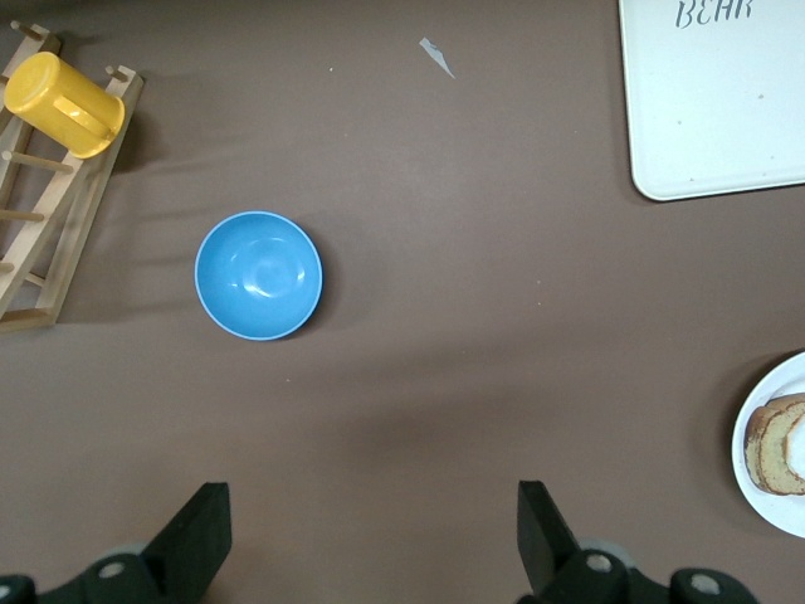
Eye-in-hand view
Is the separation between the blue bowl at (x=258, y=264) and the tool tip below 30 centimeters?
A) Yes
B) No
=> B)
